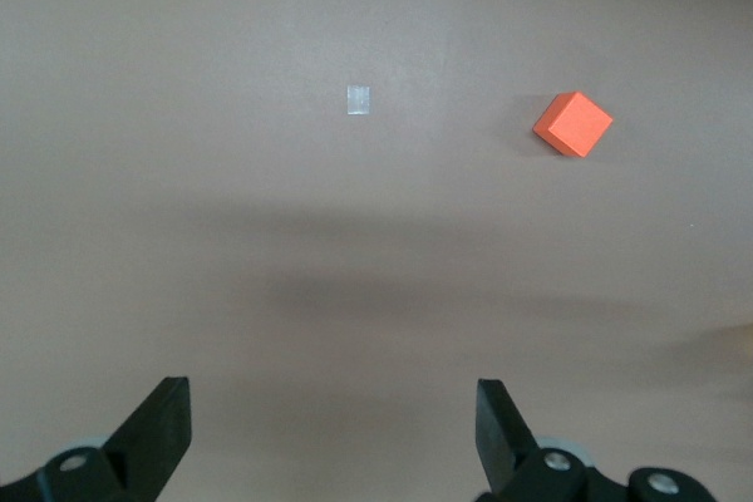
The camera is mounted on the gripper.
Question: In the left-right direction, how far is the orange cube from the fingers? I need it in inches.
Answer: 9 to the right

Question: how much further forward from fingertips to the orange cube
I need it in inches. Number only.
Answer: 14

